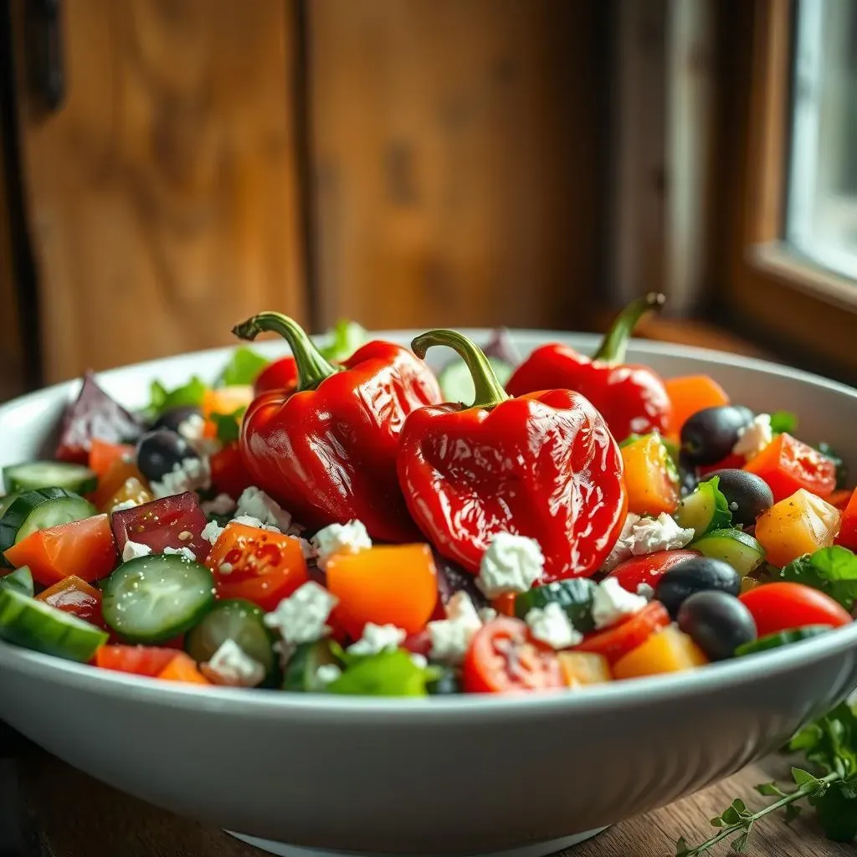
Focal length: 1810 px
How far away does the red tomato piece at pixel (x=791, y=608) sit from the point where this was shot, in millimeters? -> approx. 531 mm
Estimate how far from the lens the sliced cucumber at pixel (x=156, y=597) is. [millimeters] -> approx. 532 mm
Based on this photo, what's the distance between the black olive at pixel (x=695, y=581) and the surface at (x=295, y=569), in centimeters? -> approx. 12.1 cm
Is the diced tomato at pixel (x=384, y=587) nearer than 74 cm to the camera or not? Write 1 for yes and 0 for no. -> 1
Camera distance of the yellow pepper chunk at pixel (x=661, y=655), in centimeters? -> approx. 51.1 cm
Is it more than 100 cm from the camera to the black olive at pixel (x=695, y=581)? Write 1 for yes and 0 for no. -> 0
